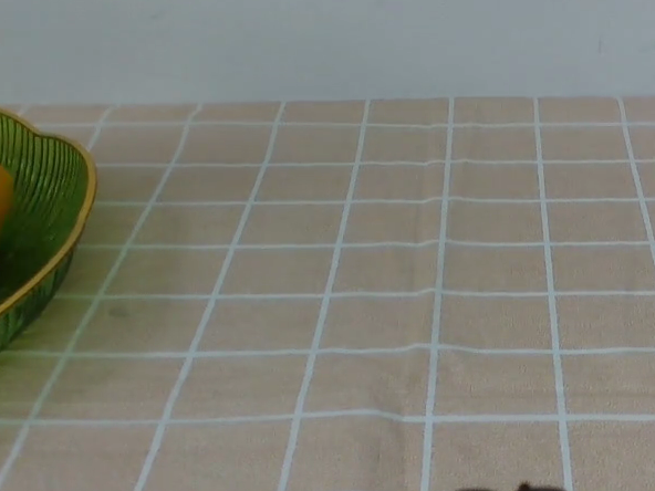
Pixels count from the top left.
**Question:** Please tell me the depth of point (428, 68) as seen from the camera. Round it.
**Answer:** 58 centimetres, roughly.

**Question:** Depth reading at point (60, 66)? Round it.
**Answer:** 61 centimetres from the camera.

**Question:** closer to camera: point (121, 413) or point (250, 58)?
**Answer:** Point (121, 413), by the look of it.

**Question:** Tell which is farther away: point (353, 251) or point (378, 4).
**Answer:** Point (378, 4) is further.

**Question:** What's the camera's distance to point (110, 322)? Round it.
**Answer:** Maybe 43 centimetres.

